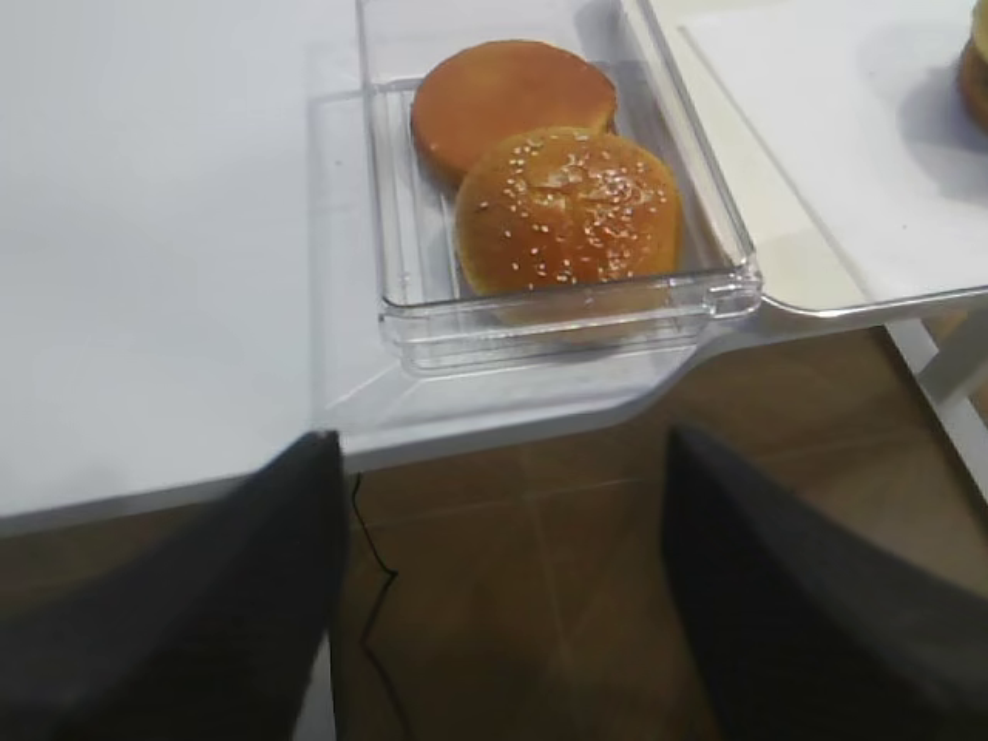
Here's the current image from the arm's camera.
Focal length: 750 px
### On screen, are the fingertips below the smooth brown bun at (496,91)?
yes

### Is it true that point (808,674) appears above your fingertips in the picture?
no

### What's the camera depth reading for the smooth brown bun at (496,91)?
14.0 in

